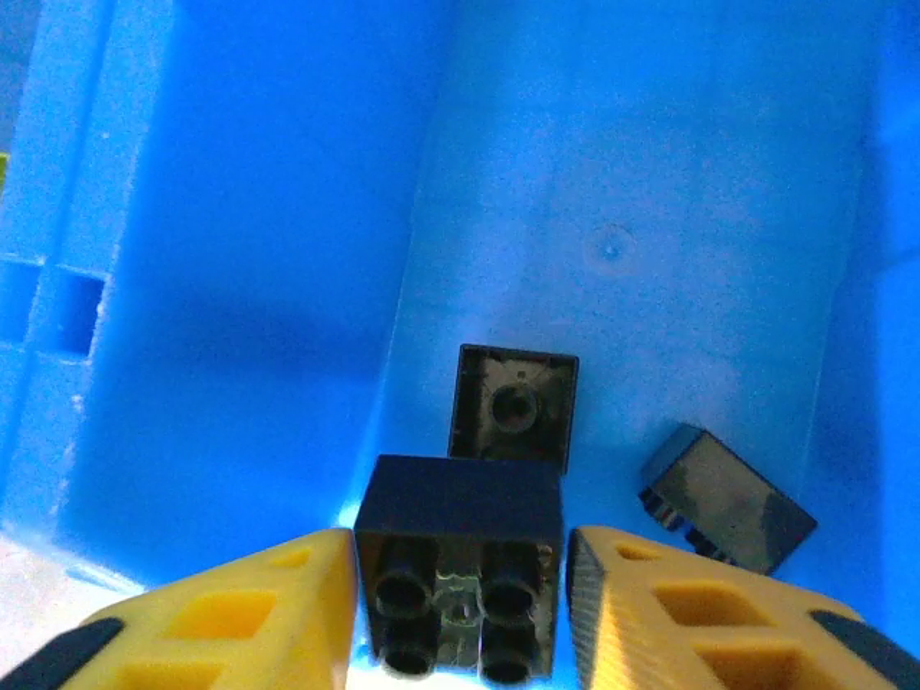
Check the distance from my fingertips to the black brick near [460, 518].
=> ~0.012 m
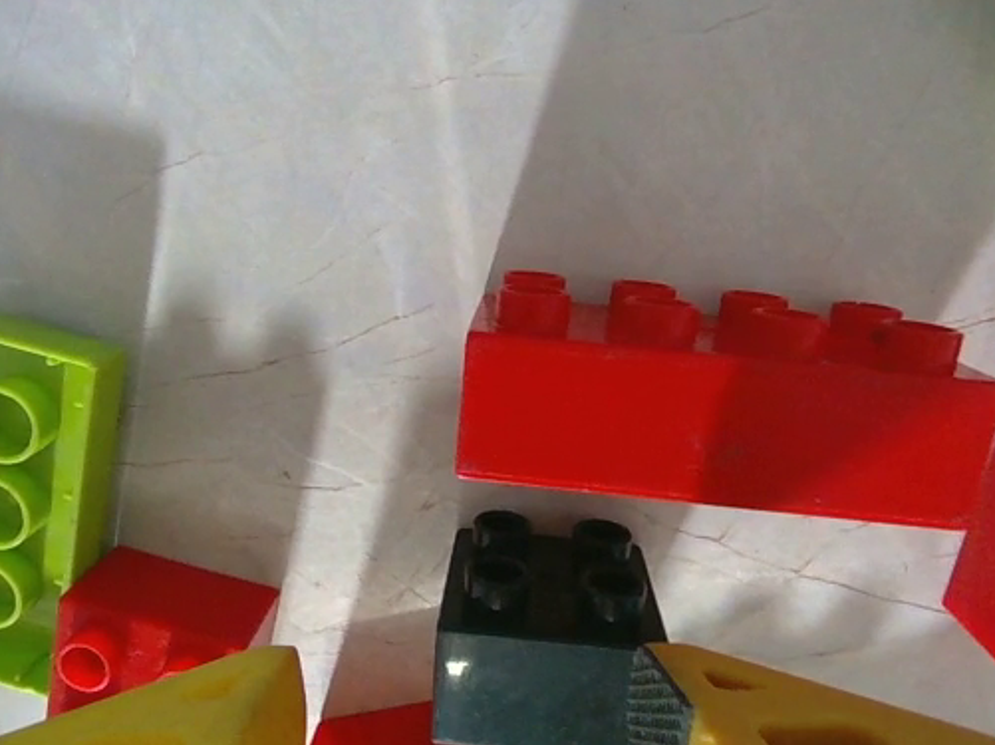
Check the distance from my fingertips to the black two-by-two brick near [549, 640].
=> ~0.016 m
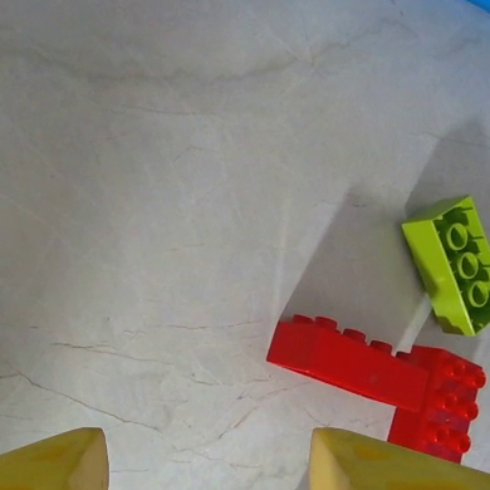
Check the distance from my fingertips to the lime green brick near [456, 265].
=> ~0.197 m
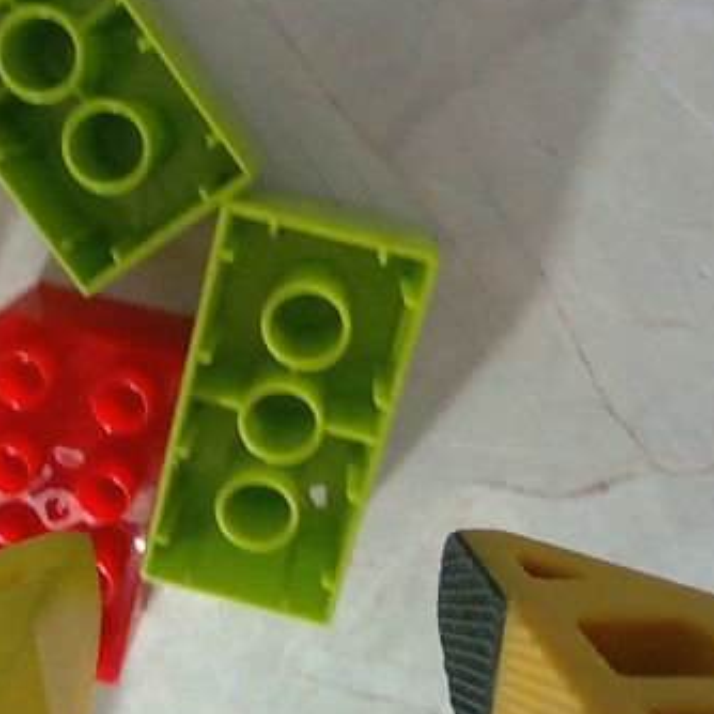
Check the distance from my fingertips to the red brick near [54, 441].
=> ~0.052 m
